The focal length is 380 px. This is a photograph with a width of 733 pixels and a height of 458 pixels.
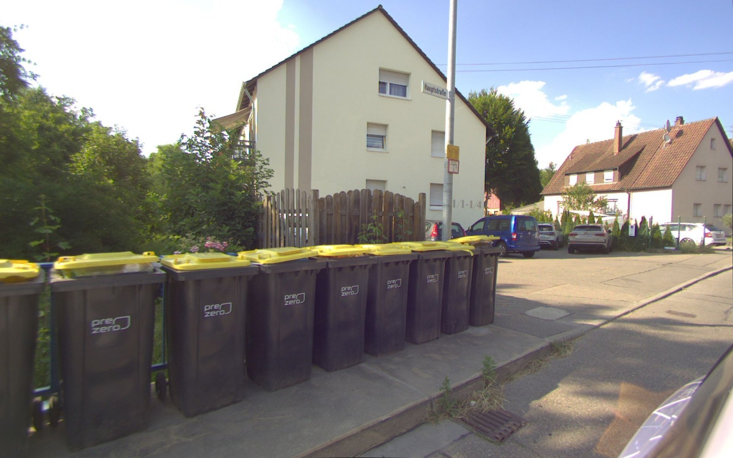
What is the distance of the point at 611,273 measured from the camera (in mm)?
10192

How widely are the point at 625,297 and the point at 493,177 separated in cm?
4328

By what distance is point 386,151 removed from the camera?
18659 mm

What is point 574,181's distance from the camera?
38341 millimetres

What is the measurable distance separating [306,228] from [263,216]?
71.4 inches

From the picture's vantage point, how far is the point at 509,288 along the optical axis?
778 cm

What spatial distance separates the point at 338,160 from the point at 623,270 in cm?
1178

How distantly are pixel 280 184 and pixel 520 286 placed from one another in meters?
11.6

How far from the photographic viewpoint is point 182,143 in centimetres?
883

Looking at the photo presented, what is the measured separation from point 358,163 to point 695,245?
16800 mm

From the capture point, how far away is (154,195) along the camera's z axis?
328 inches

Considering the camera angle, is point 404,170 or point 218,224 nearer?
point 218,224

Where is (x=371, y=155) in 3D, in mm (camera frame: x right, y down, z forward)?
(475, -3211, 18361)

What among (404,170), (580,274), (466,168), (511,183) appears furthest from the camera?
(511,183)

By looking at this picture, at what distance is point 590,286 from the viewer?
835cm

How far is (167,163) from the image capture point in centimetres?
872

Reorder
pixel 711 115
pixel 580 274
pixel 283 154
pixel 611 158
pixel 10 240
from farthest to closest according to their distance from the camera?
1. pixel 611 158
2. pixel 711 115
3. pixel 283 154
4. pixel 580 274
5. pixel 10 240

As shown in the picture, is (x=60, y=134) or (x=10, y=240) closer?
(x=10, y=240)

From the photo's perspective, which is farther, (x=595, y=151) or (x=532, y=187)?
(x=532, y=187)

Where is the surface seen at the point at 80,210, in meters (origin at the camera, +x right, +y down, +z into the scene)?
(-6.47, -0.31, 8.72)

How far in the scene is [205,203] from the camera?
23.6ft

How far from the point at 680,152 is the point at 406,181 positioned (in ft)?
85.7

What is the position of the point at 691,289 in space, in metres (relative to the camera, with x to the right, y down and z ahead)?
(7.61, 1.44, 8.73)
